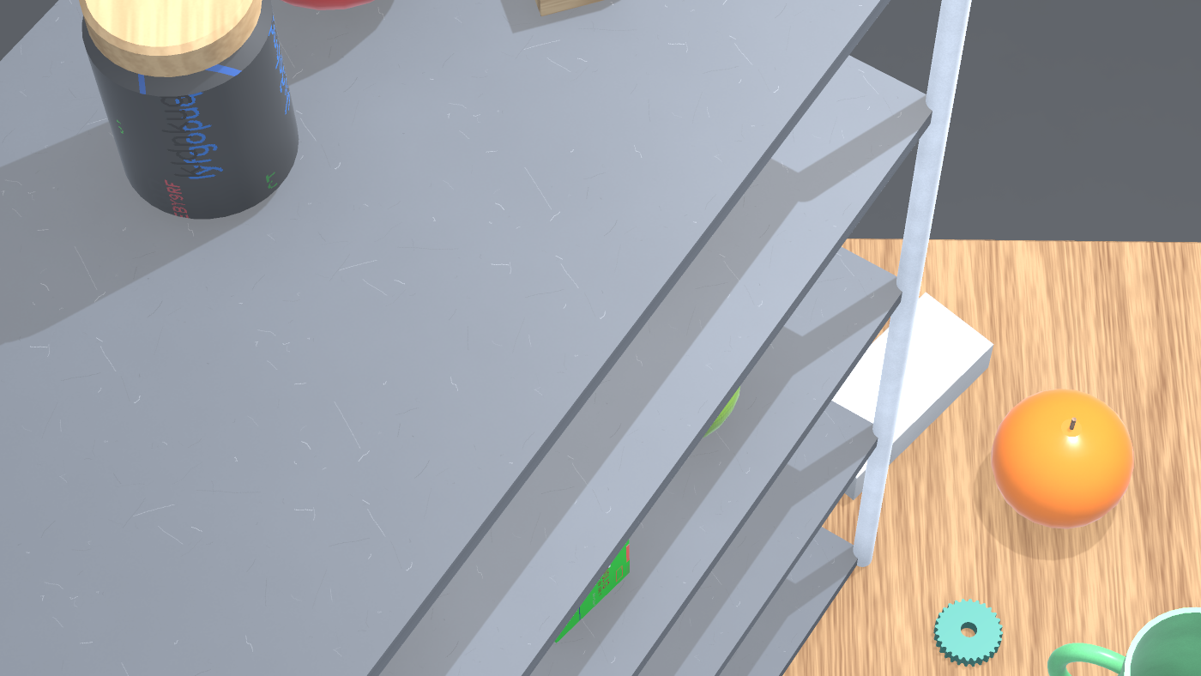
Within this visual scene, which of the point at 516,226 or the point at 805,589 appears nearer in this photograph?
the point at 516,226

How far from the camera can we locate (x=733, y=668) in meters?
1.40

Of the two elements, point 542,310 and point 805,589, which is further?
point 805,589

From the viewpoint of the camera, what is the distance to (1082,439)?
4.575 feet

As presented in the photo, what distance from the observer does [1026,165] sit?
2.49 meters

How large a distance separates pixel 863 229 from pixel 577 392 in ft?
5.45

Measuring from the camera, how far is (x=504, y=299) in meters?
0.84

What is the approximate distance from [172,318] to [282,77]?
8.8cm

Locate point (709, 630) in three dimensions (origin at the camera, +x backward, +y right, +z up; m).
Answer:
(-1.252, 0.054, -0.145)

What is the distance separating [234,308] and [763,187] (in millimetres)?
276

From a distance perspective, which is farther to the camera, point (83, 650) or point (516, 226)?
point (516, 226)

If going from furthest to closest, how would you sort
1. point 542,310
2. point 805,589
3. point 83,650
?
point 805,589, point 542,310, point 83,650

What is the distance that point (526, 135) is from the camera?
87.5cm

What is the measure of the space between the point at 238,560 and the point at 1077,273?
0.85 meters

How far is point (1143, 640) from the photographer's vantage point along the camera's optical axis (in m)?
1.33

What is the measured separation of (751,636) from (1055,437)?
0.20 metres

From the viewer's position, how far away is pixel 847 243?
154.7 cm

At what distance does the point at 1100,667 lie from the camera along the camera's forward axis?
55.28 inches

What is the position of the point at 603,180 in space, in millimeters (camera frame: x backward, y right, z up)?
(-865, 1, 54)

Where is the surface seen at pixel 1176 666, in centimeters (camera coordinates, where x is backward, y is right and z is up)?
(-138.5, 31.5, -18.0)

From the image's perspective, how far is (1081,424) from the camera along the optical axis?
1.40m

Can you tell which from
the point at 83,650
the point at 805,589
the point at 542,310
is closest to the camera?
the point at 83,650
